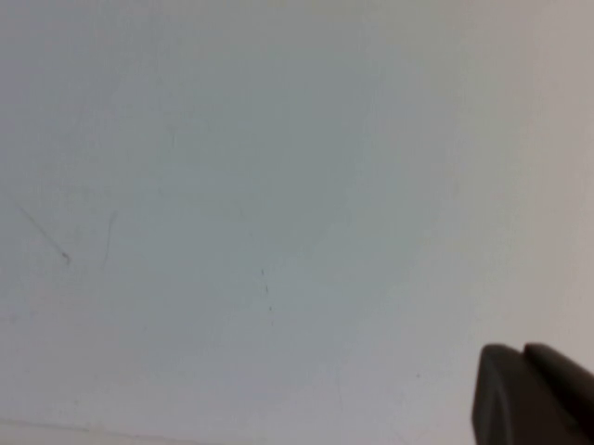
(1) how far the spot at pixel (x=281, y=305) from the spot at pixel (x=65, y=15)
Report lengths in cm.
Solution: Around 35 cm.
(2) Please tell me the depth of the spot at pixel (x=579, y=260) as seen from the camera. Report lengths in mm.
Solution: Around 608 mm.
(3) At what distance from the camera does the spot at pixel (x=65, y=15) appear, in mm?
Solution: Around 516 mm.
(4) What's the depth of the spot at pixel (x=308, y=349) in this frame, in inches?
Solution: Around 24 in.
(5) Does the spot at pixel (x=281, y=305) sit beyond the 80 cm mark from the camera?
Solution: No.
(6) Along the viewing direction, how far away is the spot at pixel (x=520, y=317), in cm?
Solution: Around 62 cm.
